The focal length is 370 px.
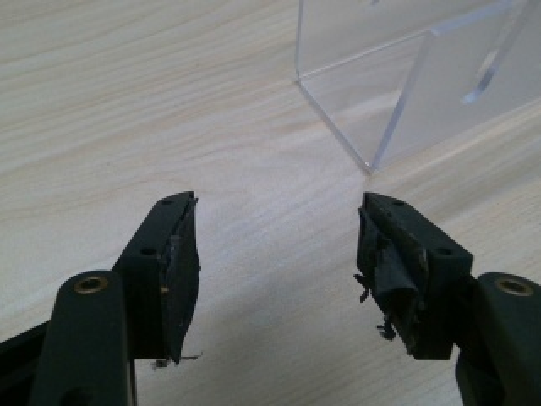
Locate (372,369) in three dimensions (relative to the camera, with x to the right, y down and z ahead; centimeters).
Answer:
(3.5, 5.7, 12.7)

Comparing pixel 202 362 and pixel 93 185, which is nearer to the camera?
pixel 202 362

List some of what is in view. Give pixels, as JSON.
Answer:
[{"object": "clear plastic rack", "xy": [399, 93]}]

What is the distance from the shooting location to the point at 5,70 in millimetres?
200

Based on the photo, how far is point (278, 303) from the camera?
5.49 inches

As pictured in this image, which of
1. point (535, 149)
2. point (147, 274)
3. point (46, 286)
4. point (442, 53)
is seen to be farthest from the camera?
point (535, 149)

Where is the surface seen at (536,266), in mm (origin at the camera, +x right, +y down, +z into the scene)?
(101, 24, 145)

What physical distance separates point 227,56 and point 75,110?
0.286ft

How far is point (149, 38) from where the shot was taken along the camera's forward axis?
211 mm

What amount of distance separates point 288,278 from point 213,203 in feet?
0.150

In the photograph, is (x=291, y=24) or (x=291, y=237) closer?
(x=291, y=237)

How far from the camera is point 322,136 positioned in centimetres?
18.0

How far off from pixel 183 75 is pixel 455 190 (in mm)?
147

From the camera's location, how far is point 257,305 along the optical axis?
0.457 feet

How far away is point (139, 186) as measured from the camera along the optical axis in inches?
6.40

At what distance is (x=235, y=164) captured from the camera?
170mm

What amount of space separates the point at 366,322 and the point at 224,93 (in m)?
0.129

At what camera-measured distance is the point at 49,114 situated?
7.22 inches
